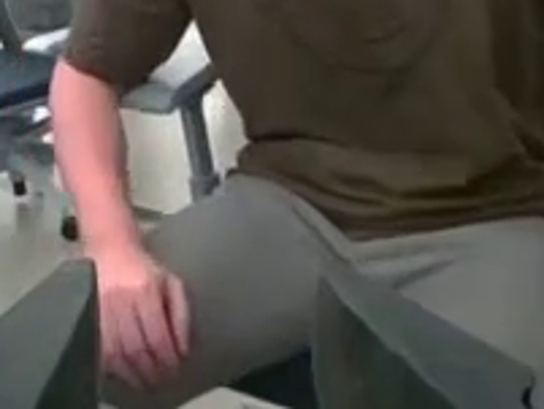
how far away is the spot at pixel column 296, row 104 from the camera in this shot about 0.688 m
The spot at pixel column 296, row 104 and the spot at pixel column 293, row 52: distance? about 0.045 m
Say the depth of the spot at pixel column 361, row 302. about 0.095 m
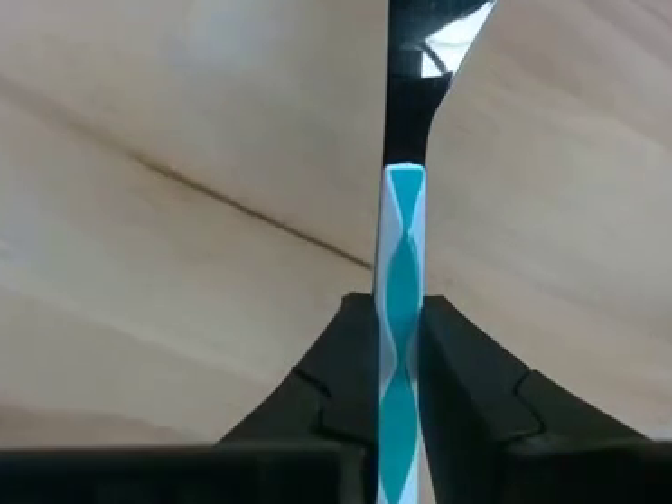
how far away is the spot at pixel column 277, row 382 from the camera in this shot about 0.161 m
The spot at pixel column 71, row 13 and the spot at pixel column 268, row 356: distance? about 0.093 m
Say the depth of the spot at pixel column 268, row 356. about 0.157 m
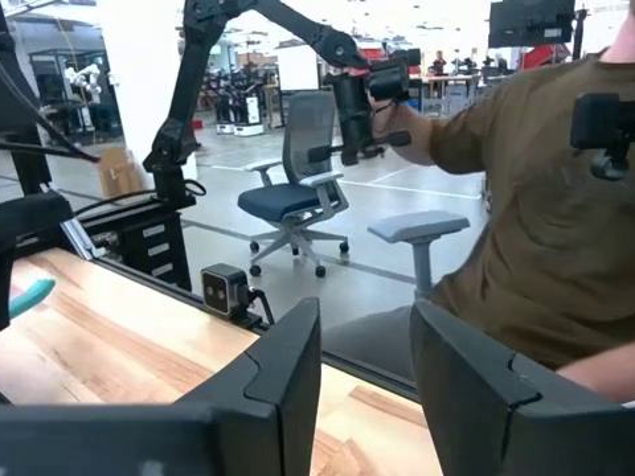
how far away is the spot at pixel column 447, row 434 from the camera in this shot about 0.079 m
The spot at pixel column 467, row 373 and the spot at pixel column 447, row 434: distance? about 0.017 m
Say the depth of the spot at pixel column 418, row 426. about 0.307 m
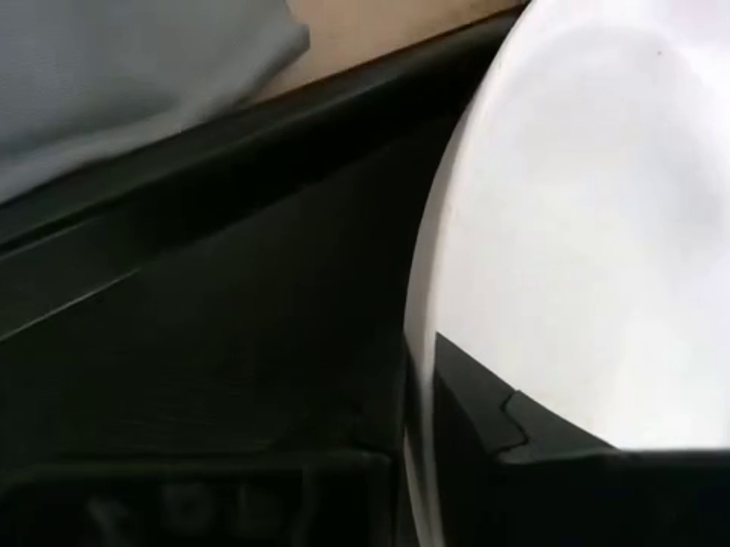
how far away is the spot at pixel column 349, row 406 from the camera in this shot about 0.070 m
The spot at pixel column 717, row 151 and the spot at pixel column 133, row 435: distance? about 0.219 m
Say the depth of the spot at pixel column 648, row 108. about 0.166 m
